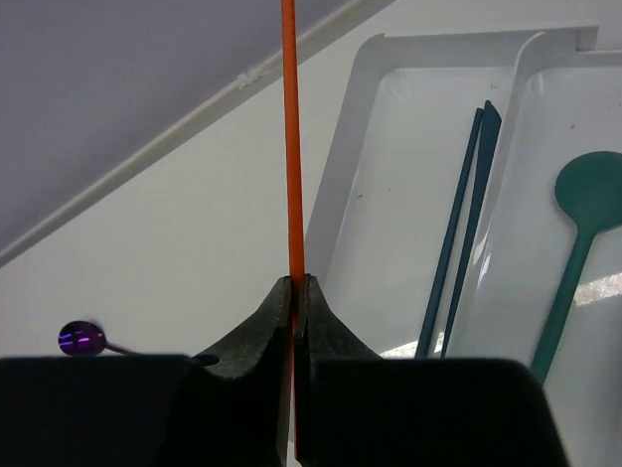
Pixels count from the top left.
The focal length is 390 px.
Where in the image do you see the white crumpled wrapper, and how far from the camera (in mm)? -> I can't find the white crumpled wrapper in this picture.
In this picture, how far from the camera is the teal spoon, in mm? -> Approximately 205mm.
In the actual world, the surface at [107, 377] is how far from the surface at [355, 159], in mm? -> Somewhere around 269mm.
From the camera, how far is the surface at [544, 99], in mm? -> Roughly 231mm from the viewpoint.
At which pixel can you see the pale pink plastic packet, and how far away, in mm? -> I can't see the pale pink plastic packet here.
